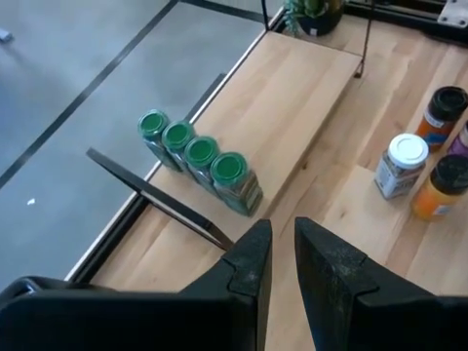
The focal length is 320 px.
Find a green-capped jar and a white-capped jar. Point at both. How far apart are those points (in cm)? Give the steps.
Green-capped jar: pixel (203, 149), depth ≈ 39.1 cm
White-capped jar: pixel (405, 156), depth ≈ 38.7 cm
Difference across the image ≈ 24.9 cm
Depth difference = 39.1 − 38.7 = 0.4 cm
Distance = √(difference across the image² + depth difference²) = √(24.9² + 0.4²) = 24.9 cm
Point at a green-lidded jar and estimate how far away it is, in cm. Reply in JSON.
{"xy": [235, 181], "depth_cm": 36.5}
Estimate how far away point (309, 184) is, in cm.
50.8
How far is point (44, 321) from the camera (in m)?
0.035
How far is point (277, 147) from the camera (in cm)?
49.9
